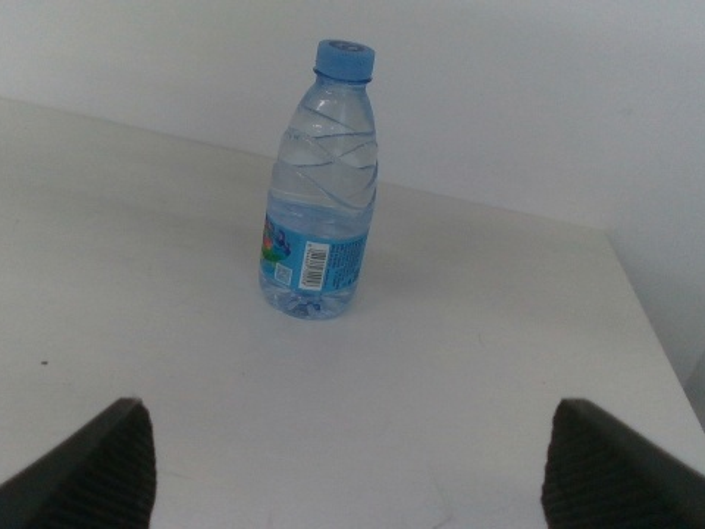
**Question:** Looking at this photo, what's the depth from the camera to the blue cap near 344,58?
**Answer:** Approx. 0.351 metres

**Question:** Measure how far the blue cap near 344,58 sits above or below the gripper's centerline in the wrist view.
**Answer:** 0.055 metres up

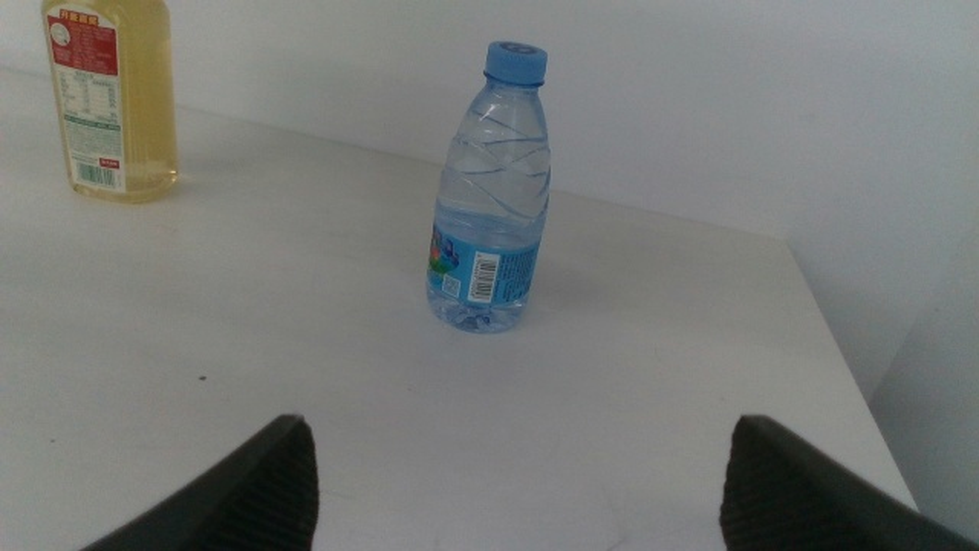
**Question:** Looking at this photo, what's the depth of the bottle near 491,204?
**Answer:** Approx. 0.381 metres

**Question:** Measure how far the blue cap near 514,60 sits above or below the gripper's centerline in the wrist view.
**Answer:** 0.055 metres up

